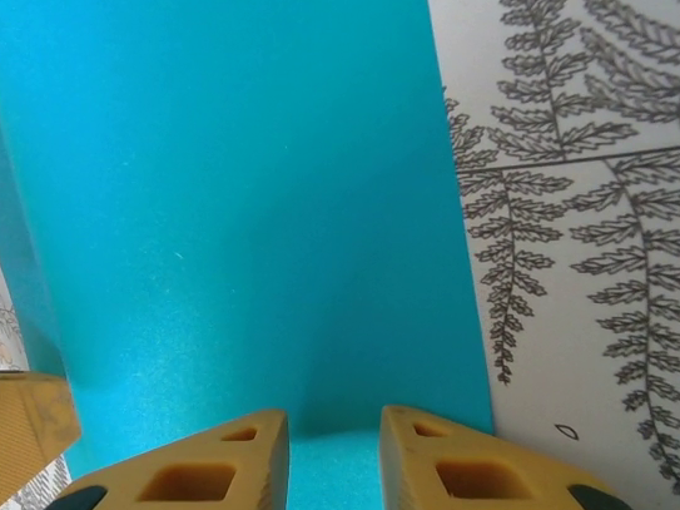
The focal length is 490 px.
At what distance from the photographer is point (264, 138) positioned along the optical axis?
0.093m

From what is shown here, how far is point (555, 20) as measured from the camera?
61 millimetres

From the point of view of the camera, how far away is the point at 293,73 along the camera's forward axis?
8.4cm

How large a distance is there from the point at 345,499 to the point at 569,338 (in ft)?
0.217

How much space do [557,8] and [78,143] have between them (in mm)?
120

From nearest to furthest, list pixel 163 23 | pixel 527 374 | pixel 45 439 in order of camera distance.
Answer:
1. pixel 527 374
2. pixel 163 23
3. pixel 45 439

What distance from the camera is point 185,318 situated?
0.405 feet

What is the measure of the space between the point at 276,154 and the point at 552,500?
0.070m

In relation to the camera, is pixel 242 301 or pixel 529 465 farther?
pixel 242 301

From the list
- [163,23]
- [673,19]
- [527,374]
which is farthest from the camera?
[163,23]

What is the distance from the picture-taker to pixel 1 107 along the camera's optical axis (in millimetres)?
146

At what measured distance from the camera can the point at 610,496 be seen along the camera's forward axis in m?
0.062

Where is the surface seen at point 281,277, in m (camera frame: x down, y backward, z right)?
(0.005, -0.101, -0.012)

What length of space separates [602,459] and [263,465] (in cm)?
4.9

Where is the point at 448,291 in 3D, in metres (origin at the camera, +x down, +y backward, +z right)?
(0.006, -0.079, 0.017)

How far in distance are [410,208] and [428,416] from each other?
1.42 inches

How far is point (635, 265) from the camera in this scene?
6.3 centimetres

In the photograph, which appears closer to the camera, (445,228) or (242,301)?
(445,228)

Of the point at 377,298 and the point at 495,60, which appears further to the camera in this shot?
the point at 377,298

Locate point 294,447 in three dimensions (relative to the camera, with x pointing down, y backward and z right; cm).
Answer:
(4.5, -11.4, -1.0)

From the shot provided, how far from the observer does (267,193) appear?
3.82 inches

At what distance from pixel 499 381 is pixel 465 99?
4.4 centimetres

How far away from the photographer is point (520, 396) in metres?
0.077
